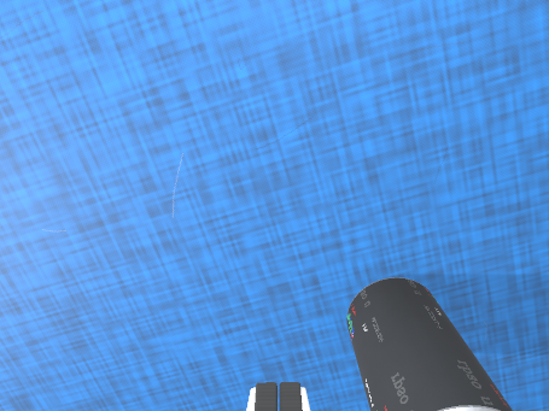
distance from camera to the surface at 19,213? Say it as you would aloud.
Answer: twenty-seven centimetres
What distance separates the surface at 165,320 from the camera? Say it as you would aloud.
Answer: twenty-nine centimetres
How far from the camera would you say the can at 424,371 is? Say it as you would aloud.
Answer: nineteen centimetres
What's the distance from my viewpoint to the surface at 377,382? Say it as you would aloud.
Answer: twenty-one centimetres
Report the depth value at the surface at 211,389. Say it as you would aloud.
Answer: thirty-one centimetres
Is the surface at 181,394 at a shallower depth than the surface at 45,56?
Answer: no
